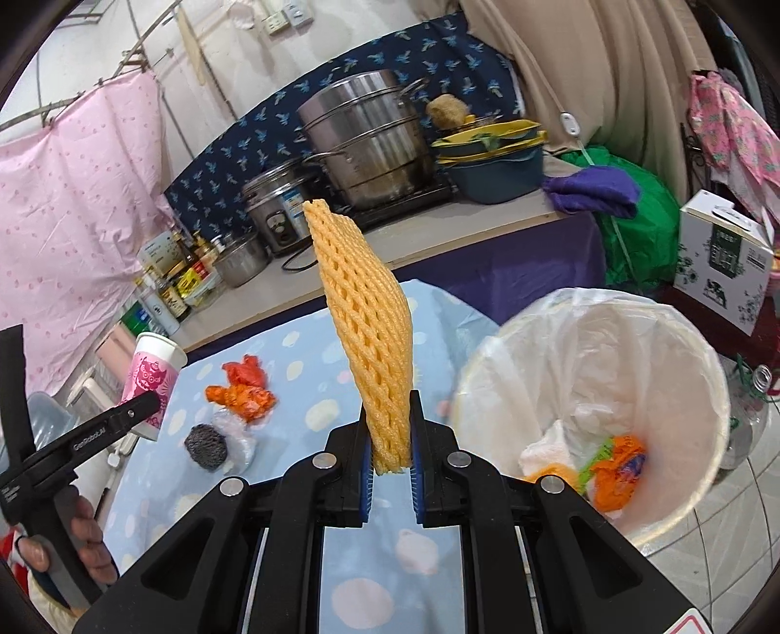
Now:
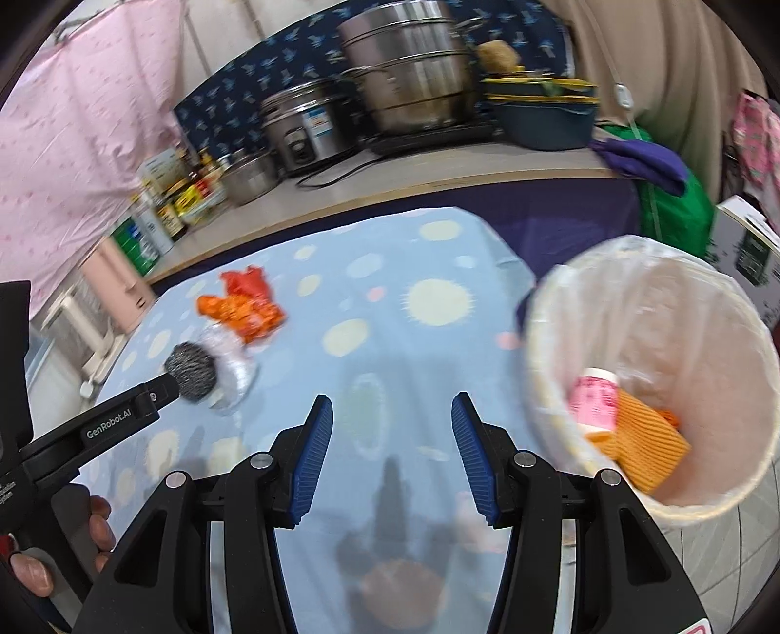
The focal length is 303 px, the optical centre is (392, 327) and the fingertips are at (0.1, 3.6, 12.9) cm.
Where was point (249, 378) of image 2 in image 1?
[252, 451]
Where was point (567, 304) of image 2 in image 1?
[496, 368]
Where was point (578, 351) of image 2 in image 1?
[526, 401]
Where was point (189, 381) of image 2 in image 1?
[206, 455]
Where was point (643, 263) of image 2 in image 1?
[572, 314]
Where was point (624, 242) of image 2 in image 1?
[553, 298]
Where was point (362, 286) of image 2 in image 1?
[333, 370]
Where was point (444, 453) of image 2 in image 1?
[389, 502]
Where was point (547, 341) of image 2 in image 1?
[475, 406]
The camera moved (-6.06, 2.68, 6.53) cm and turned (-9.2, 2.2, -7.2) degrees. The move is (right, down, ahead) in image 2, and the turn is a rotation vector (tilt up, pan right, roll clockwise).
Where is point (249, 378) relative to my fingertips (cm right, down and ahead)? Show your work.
Same point in image 1: (252, 451)
Lens distortion: too large to triangulate
Estimated depth ≈ 26.7 cm
Right of the camera ≈ -13.8 cm
Down from the camera ≈ 4.9 cm
From the fingertips = (right, down, depth) - fingertips = (-13.8, 4.9, 26.7) - (0.1, 3.6, 12.9) = (-13.9, 1.3, 13.8) cm
Between the fingers? no
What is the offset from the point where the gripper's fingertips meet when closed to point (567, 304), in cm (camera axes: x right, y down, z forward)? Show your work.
Same point in image 1: (496, 368)
Lens distortion: too large to triangulate
Estimated depth ≈ 22.6 cm
Right of the camera ≈ 14.9 cm
Down from the camera ≈ -2.0 cm
From the fingertips = (right, down, depth) - fingertips = (14.9, -2.0, 22.6) - (0.1, 3.6, 12.9) = (14.8, -5.6, 9.7) cm
Between the fingers? no
